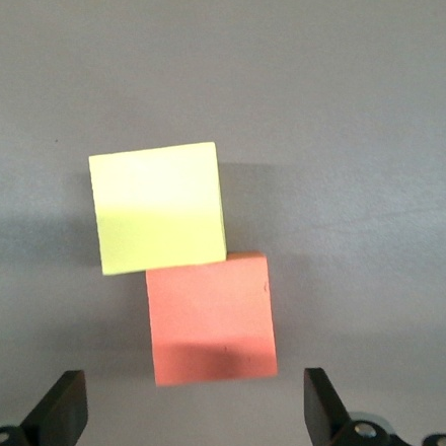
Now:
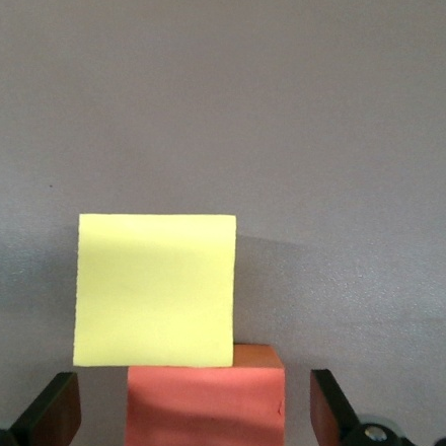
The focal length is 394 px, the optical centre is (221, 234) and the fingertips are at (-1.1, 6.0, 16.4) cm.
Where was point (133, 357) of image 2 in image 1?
[148, 262]
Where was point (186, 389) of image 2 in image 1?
[192, 282]
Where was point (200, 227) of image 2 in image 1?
[187, 154]
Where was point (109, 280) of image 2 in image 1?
[120, 205]
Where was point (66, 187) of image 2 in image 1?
[69, 139]
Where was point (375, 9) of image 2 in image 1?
out of view
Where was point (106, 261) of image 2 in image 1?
[115, 190]
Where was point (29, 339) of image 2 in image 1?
[61, 270]
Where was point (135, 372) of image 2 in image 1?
[151, 275]
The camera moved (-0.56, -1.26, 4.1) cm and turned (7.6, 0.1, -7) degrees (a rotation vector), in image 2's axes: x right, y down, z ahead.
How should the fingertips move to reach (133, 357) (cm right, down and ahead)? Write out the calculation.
Same point in image 1: (148, 262)
Lens distortion: small
With the camera's turn undone = (148, 262) rotated by (-7.6, -0.1, 7) degrees = (140, 306)
Disparity in y = 306 - 357 = -51 px
Pixels from centre = 306 - 234 = 72 px
Depth = (focal length · move down - pixels from centre · move ahead) / disparity = (394 · (-1.26) - 72 · 4.1) / (-51) = (-496.44 - 295.2) / (-51) = -791.64 / (-51) = 15.5 cm
Right of the camera = (x - centre x) · depth / focal length = (133 - 221) · 15.5 / 394 = -3.5 cm
Down from the camera = (y - centre y) · depth / focal length = (357 - 234) · 15.5 / 394 = 4.8 cm
Offset = (right, down, depth) - fingertips = (-3.5, 4.8, 15.5) - (-1.1, 6.0, 16.4) = (-2.4, -1.2, -0.9) cm
Between the fingers? maybe
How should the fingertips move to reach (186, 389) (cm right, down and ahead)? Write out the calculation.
Same point in image 1: (192, 282)
Lens distortion: small
With the camera's turn undone = (192, 282) rotated by (-7.6, -0.1, 7) degrees = (182, 332)
Disparity in y = 332 - 389 = -57 px
Pixels from centre = 332 - 234 = 98 px
Depth = (focal length · move down - pixels from centre · move ahead) / disparity = (394 · (-1.26) - 98 · 4.1) / (-57) = (-496.44 - 401.8) / (-57) = -898.24 / (-57) = 15.8 cm
Right of the camera = (x - centre x) · depth / focal length = (186 - 221) · 15.8 / 394 = -1.4 cm
Down from the camera = (y - centre y) · depth / focal length = (389 - 234) · 15.8 / 394 = 6.2 cm
Offset = (right, down, depth) - fingertips = (-1.4, 6.2, 15.8) - (-1.1, 6.0, 16.4) = (-0.3, 0.2, -0.6) cm
Between the fingers? yes
